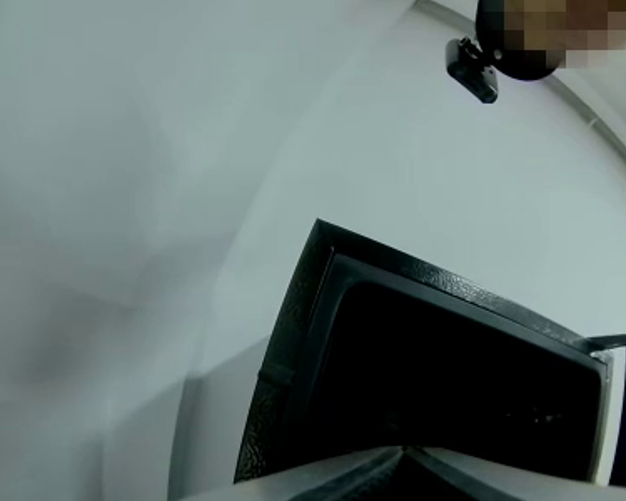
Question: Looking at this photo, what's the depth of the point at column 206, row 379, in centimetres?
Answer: Approximately 42.0 cm

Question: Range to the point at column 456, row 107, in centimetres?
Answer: Approximately 75.2 cm

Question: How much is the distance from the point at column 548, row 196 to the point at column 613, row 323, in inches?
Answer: Approximately 21.4 in

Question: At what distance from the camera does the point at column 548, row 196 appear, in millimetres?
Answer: Approximately 641 mm

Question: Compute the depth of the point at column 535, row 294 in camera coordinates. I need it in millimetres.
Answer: Approximately 500 mm

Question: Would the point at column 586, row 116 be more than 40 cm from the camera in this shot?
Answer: Yes

